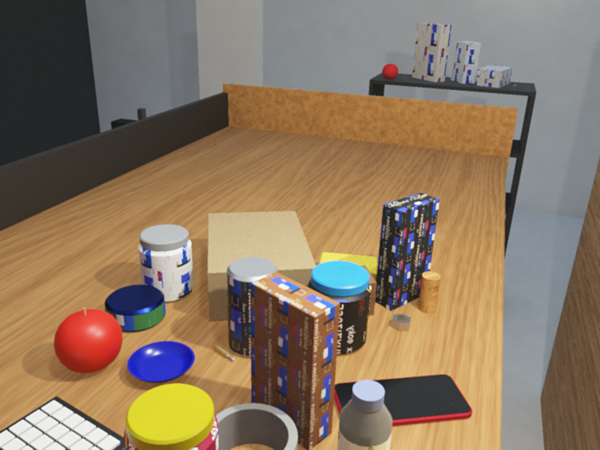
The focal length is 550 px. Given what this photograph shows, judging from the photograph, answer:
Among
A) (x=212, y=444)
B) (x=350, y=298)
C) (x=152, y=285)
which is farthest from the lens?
(x=152, y=285)

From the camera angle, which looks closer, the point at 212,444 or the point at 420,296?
the point at 212,444

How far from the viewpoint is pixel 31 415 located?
2.001ft

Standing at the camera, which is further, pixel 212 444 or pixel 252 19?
pixel 252 19

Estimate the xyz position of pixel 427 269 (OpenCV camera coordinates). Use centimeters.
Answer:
(20.4, 7.2, 89.2)

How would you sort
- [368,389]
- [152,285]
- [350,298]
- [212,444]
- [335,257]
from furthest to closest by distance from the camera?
[335,257] > [152,285] > [350,298] > [368,389] > [212,444]

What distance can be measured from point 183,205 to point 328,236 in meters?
0.359

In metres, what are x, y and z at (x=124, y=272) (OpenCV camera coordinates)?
(-0.302, 0.082, 0.956)

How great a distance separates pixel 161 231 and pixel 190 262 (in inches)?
2.57

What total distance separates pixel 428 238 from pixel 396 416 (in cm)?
31.6

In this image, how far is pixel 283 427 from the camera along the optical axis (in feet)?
1.879

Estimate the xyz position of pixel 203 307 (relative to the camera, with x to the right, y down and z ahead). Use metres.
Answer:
(-0.149, 0.127, 0.860)

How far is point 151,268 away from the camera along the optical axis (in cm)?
84.1

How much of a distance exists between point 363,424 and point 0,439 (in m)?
0.378

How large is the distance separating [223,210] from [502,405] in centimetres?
132.7

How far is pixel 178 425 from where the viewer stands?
44.2 cm

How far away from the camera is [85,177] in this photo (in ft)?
4.305

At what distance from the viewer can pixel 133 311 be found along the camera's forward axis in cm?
77.9

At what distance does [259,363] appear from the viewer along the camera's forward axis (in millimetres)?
617

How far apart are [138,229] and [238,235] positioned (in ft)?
1.025

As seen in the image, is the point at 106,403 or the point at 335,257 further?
the point at 335,257

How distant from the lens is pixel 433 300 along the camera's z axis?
2.797 feet

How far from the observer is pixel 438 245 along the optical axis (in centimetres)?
109.5
